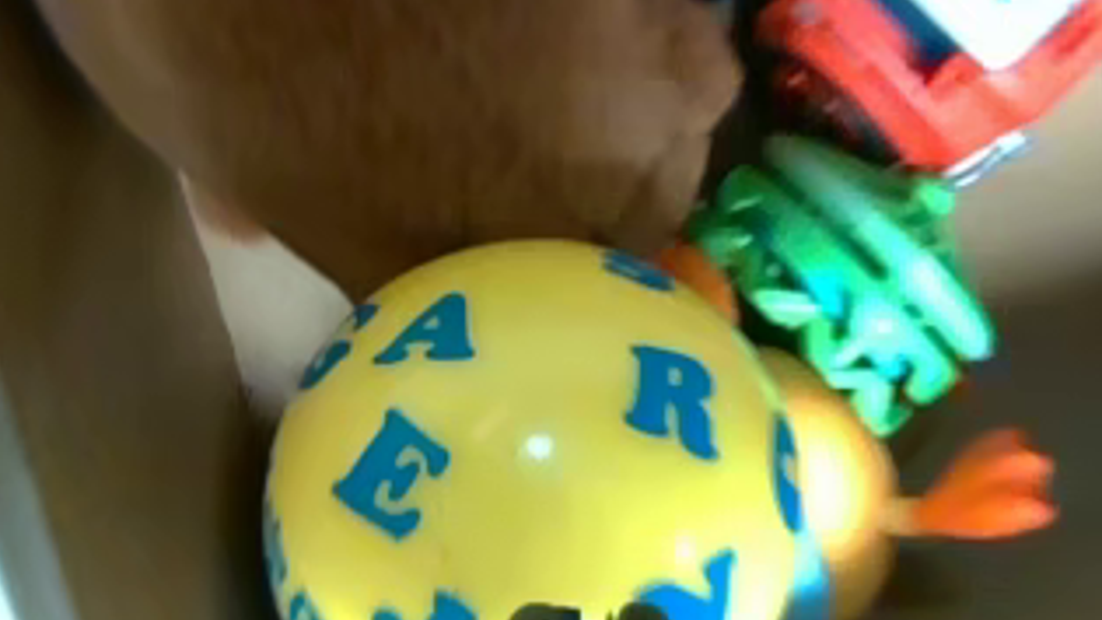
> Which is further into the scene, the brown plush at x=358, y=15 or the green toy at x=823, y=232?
Probably the green toy.
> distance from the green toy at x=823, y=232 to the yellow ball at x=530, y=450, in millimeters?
I get 71 millimeters.
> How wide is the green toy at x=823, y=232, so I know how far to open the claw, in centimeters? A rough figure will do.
Close to 5 centimeters.
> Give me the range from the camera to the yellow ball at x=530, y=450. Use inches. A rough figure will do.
About 5 inches from the camera.
